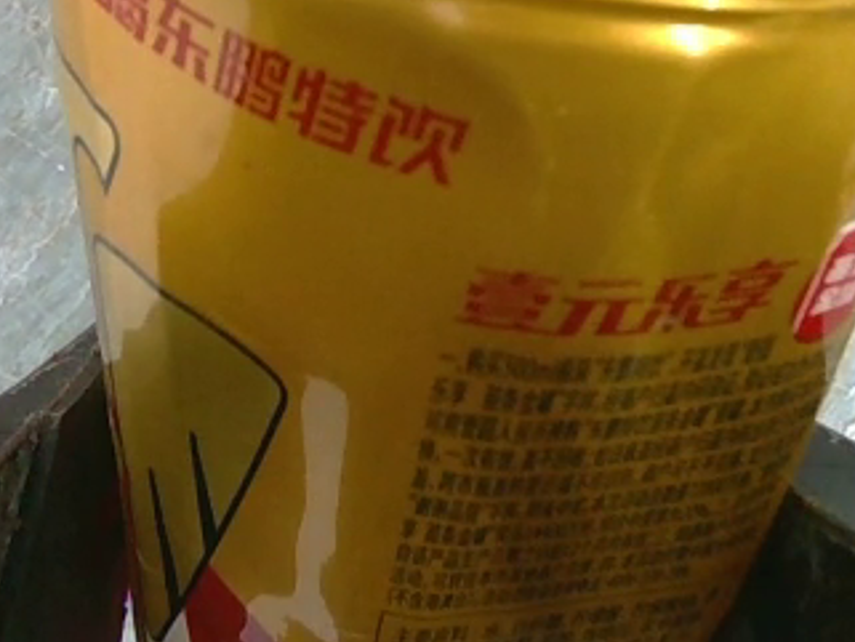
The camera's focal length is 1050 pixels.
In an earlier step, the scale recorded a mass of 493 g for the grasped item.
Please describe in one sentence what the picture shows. The picture shows a close-up of a shiny golden-yellow drink container with red and black Chinese text, with dark gripper parts on either side of it.
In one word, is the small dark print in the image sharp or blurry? Blurry
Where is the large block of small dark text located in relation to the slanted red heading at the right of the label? Directly below the heading
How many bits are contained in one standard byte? Eight bits
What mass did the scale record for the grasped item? 493 g
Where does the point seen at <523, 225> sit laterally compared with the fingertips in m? right 0.009 meters
